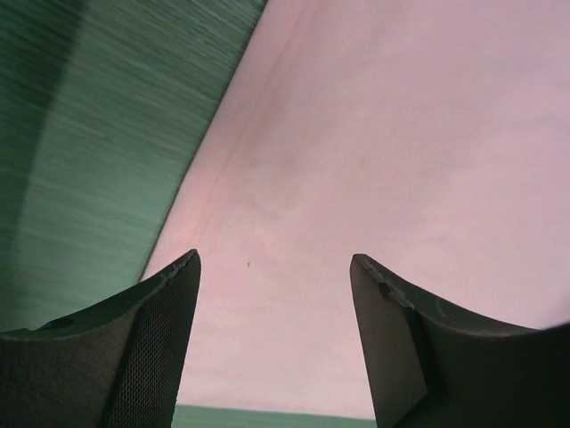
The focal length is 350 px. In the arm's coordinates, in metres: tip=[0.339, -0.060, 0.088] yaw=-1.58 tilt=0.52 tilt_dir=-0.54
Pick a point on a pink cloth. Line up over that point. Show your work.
Pink cloth: at (357, 178)
Going straight down, the gripper lands at: (245, 199)
Error right in the picture ≈ 0.072 m
Error up in the picture ≈ 0.007 m
Picture right, in the arm's axes = (cos(yaw), sin(yaw)) = (cos(-1.58), sin(-1.58)) = (-0.009, -1.000)
Picture up, in the arm's axes = (-sin(yaw), cos(yaw)) = (1.000, -0.009)
Move = error right × picture right + error up × picture up = 0.072 × (-0.009, -1.000) + 0.007 × (1.000, -0.009) = (0.006, -0.072) m
Target = tip + move = (0.339, -0.060) + (0.006, -0.072) = (0.345, -0.132) m
Distance to move = √(0.006² + (-0.072)²) = 0.072 m
Lined up to begin with (within 0.02 m)? 0.072 ≥ 0.02, so no
